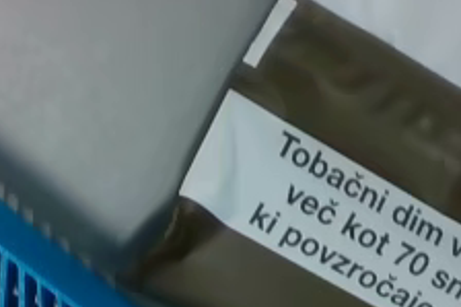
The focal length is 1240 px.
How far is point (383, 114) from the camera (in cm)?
37.1
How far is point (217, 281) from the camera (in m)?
0.390
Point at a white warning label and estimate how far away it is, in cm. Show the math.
Pixel: (272, 182)
Edge pixels: (360, 297), (415, 200)
Size in pixels = √((415 - 360)² + (297 - 200)²) = 112 px
Physical size ≈ 3.5 cm
Depth = focal length × physical size / size in pixels = 1240 × 3.5 / 112 = 38.8 cm
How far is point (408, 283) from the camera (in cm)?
39.1
